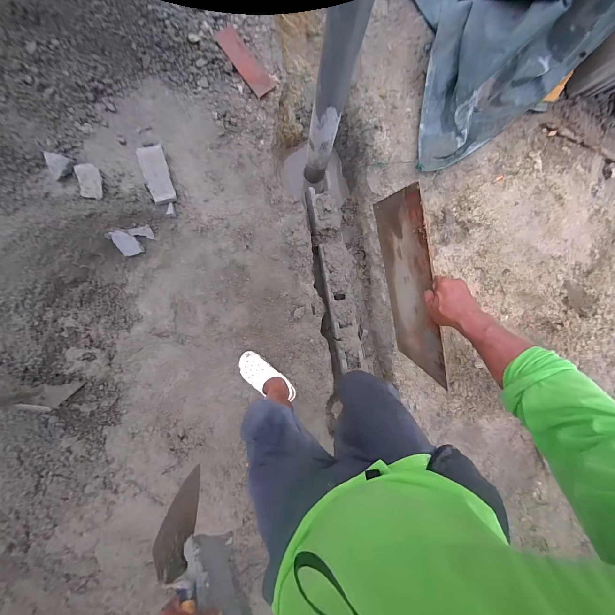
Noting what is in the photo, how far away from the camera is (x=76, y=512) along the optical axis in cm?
97.5

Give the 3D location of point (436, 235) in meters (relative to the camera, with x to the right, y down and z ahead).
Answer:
(0.526, -0.291, 1.128)

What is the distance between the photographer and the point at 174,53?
3.305 feet

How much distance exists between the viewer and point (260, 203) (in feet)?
3.607

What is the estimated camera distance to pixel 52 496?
0.976 metres

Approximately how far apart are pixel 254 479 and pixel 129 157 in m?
1.185

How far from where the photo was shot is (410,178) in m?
1.087

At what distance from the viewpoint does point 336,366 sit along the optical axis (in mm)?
1315

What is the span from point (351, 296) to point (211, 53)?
3.450 ft

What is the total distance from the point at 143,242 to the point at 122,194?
19.1 centimetres

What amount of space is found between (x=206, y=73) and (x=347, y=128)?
0.585 metres

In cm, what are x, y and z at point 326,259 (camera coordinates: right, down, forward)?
(8.0, -19.6, 114.0)

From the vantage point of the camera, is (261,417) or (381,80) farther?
(381,80)

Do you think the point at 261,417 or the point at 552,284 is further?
the point at 552,284

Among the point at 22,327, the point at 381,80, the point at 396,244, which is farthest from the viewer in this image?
the point at 381,80

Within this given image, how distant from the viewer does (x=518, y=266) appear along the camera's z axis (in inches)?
40.66

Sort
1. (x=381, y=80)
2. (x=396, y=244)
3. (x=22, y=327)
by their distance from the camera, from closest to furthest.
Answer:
(x=396, y=244)
(x=22, y=327)
(x=381, y=80)

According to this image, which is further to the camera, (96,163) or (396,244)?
(96,163)

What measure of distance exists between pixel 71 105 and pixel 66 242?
1.659ft

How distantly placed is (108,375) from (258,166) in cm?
97.6

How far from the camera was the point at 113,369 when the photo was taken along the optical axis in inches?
41.05

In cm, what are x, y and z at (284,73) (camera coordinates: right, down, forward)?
(-8.9, -91.4, 108.2)

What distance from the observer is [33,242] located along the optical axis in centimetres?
94.7
